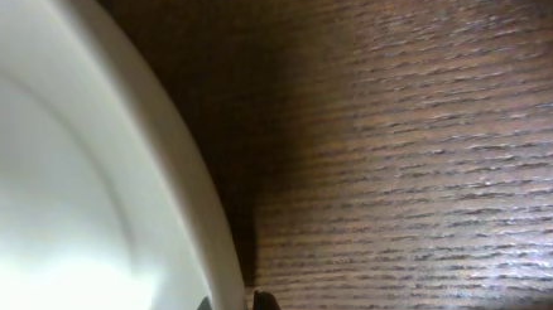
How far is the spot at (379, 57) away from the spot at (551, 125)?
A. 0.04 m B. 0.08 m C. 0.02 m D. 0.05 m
A.
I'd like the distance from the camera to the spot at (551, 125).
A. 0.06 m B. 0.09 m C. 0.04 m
B.
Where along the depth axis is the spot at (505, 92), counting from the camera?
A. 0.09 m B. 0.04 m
A.
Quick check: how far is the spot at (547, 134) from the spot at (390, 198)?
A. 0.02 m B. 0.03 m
B.
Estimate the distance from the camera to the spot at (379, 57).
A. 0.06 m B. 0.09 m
B.
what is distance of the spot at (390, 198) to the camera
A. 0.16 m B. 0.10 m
B.
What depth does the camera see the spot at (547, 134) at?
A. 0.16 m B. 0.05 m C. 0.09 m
C.
